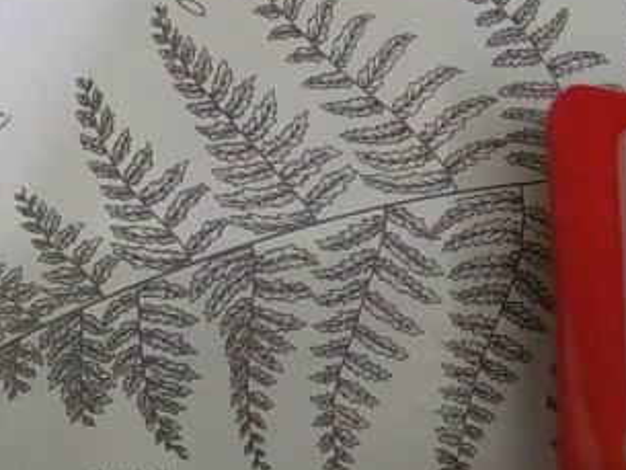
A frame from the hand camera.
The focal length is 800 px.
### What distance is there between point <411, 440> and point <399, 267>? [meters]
0.027

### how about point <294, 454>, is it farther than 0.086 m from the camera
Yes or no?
yes

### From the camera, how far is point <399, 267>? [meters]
0.133

